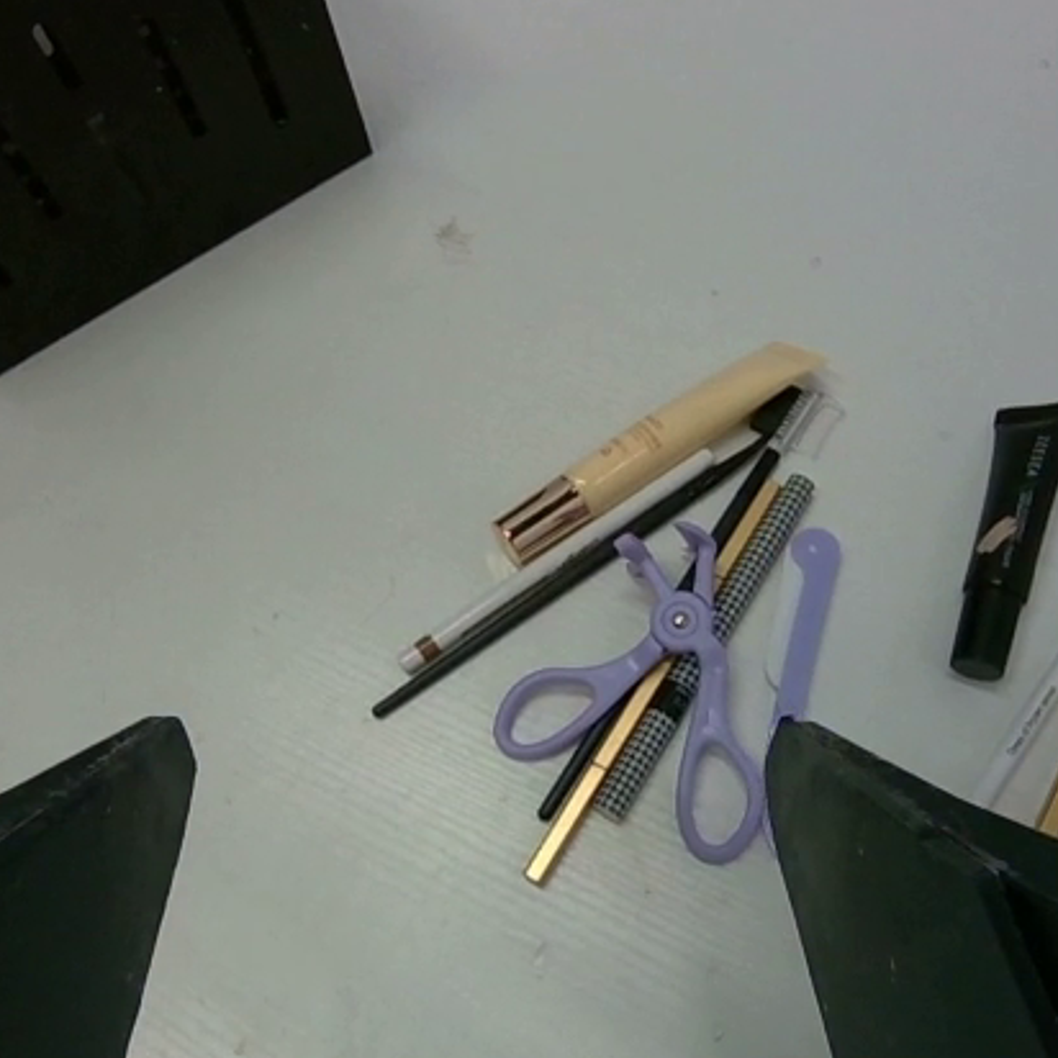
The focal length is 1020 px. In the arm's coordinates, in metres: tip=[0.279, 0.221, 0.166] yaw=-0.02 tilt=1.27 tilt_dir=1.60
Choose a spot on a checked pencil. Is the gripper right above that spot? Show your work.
Checked pencil: pixel (761, 537)
Going straight down, the gripper lands at: (562, 894)
Offset right in the image ≈ 0.069 m
Offset up in the image ≈ 0.109 m
Image right, in the arm's axes = (cos(yaw), sin(yaw)) = (cos(-0.02), sin(-0.02)) = (1.000, -0.020)
Image up, in the arm's axes = (-sin(yaw), cos(yaw)) = (0.020, 1.000)
Move = offset right × image right + offset up × image up = 0.069 × (1.000, -0.020) + 0.109 × (0.020, 1.000) = (0.071, 0.108) m
Target = tip + move = (0.279, 0.221) + (0.071, 0.108) = (0.350, 0.329) m
Length of the move = √(0.071² + 0.108²) = 0.129 m
Lined up (within 0.02 m)? 0.129 ≥ 0.02, so no
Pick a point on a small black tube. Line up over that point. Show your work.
Small black tube: pixel (1013, 532)
Going straight down, the gripper lands at: (562, 894)
Offset right in the image ≈ 0.142 m
Offset up in the image ≈ 0.101 m
Image right, in the arm's axes = (cos(yaw), sin(yaw)) = (cos(-0.02), sin(-0.02)) = (1.000, -0.020)
Image up, in the arm's axes = (-sin(yaw), cos(yaw)) = (0.020, 1.000)
Move = offset right × image right + offset up × image up = 0.142 × (1.000, -0.020) + 0.101 × (0.020, 1.000) = (0.144, 0.098) m
Target = tip + move = (0.279, 0.221) + (0.144, 0.098) = (0.423, 0.319) m
Length of the move = √(0.144² + 0.098²) = 0.174 m
Lined up before moving (within 0.02 m)? 0.174 ≥ 0.02, so no
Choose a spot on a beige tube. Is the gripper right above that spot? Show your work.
Beige tube: pixel (674, 448)
Going straight down, the gripper lands at: (562, 894)
Offset right in the image ≈ 0.043 m
Offset up in the image ≈ 0.142 m
Image right, in the arm's axes = (cos(yaw), sin(yaw)) = (cos(-0.02), sin(-0.02)) = (1.000, -0.020)
Image up, in the arm's axes = (-sin(yaw), cos(yaw)) = (0.020, 1.000)
Move = offset right × image right + offset up × image up = 0.043 × (1.000, -0.020) + 0.142 × (0.020, 1.000) = (0.046, 0.141) m
Target = tip + move = (0.279, 0.221) + (0.046, 0.141) = (0.325, 0.362) m
Length of the move = √(0.046² + 0.141²) = 0.148 m
Lined up (within 0.02 m)? 0.148 ≥ 0.02, so no
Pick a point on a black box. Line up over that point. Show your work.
Black box: pixel (47, 142)
Going straight down, the gripper lands at: (562, 894)
Offset right in the image ≈ -0.164 m
Offset up in the image ≈ 0.244 m
Image right, in the arm's axes = (cos(yaw), sin(yaw)) = (cos(-0.02), sin(-0.02)) = (1.000, -0.020)
Image up, in the arm's axes = (-sin(yaw), cos(yaw)) = (0.020, 1.000)
Move = offset right × image right + offset up × image up = -0.164 × (1.000, -0.020) + 0.244 × (0.020, 1.000) = (-0.159, 0.247) m
Target = tip + move = (0.279, 0.221) + (-0.159, 0.247) = (0.120, 0.468) m
Length of the move = √((-0.159)² + 0.247²) = 0.294 m
Lined up before moving (within 0.02 m)? 0.294 ≥ 0.02, so no
